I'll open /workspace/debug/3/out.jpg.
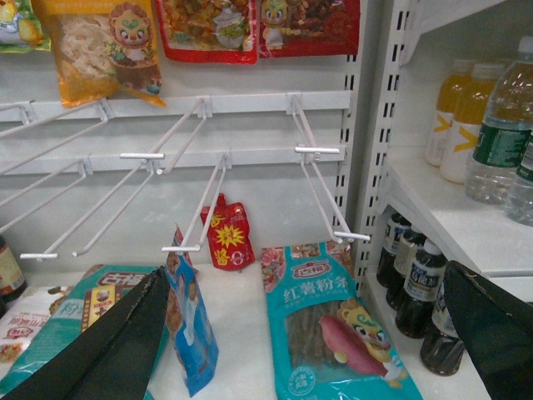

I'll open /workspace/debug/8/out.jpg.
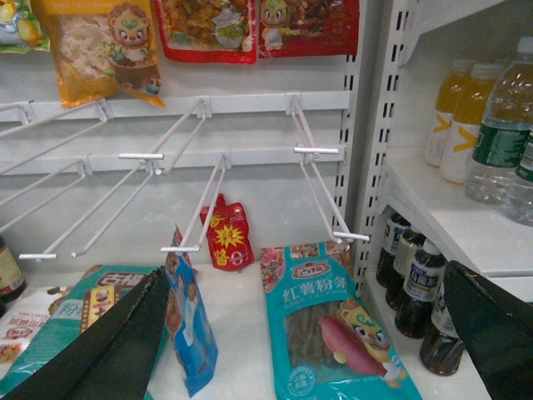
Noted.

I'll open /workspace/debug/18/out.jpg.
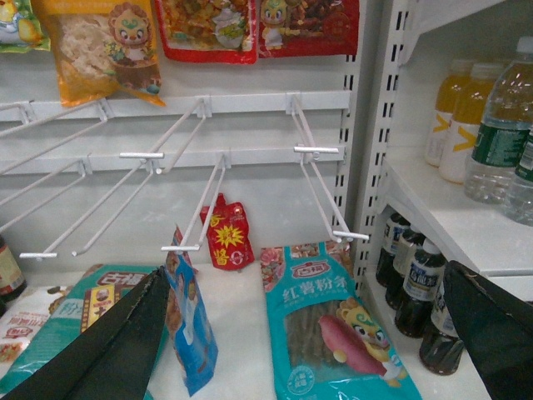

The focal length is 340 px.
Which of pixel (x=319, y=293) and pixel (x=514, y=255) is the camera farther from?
Pixel (x=319, y=293)

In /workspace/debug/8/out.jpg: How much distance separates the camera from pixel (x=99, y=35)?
About 46.5 cm

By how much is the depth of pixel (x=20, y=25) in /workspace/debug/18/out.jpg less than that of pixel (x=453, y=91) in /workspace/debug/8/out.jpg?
8.4 cm

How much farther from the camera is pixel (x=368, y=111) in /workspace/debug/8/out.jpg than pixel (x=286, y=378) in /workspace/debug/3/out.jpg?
14.8 cm

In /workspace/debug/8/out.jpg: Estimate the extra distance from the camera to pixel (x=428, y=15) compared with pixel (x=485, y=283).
About 38.2 cm

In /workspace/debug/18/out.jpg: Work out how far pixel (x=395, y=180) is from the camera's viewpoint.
About 59.4 cm

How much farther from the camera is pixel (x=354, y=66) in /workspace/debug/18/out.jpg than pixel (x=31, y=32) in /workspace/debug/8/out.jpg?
12.4 cm

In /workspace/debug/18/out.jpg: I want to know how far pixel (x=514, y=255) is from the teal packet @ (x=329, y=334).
About 27.7 cm

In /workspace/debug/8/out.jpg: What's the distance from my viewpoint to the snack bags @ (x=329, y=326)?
About 53.4 cm

